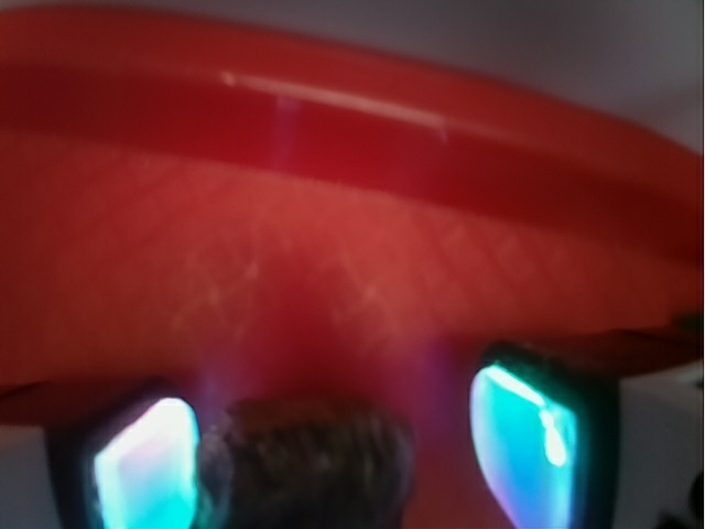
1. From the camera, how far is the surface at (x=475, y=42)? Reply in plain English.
The scene depth at the surface at (x=475, y=42) is 0.085 m.
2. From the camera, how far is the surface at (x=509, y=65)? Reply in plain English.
The scene depth at the surface at (x=509, y=65) is 0.086 m.
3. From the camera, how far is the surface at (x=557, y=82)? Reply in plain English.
The scene depth at the surface at (x=557, y=82) is 0.088 m.
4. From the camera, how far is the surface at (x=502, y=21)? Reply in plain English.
The scene depth at the surface at (x=502, y=21) is 0.087 m.
